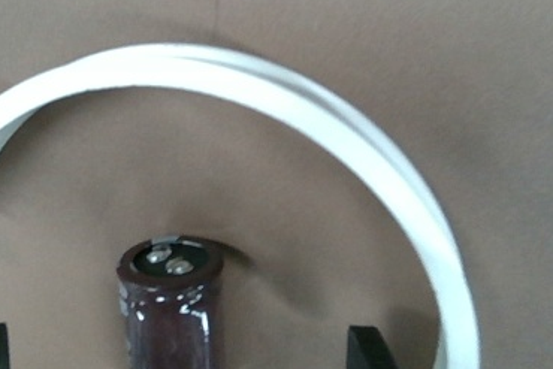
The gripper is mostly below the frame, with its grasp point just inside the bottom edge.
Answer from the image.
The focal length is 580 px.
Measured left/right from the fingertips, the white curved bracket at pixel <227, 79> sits 1.4 centimetres right.
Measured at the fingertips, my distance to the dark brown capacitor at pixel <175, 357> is 0.7 centimetres.
